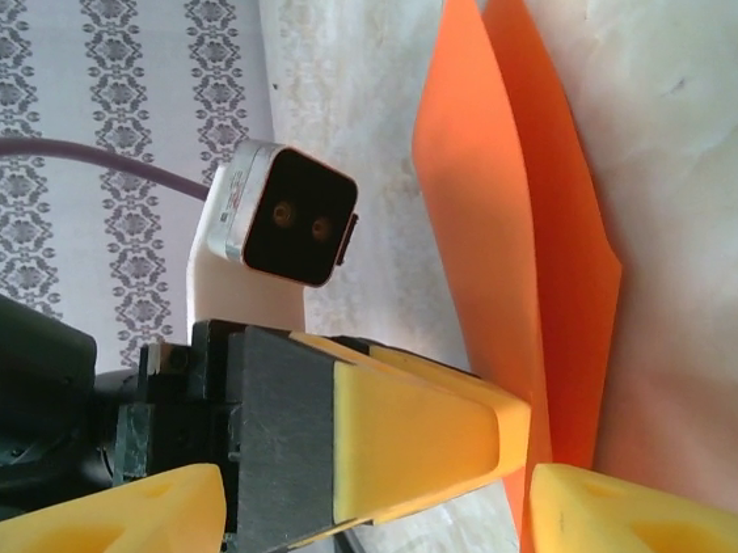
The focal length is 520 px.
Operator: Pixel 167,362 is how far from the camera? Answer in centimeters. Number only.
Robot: 14.3
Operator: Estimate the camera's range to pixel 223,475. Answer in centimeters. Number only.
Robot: 13.1
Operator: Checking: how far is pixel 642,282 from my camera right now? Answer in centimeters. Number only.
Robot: 11.4
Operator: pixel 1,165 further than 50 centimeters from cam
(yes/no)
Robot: yes
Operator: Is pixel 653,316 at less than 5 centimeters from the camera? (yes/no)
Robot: no
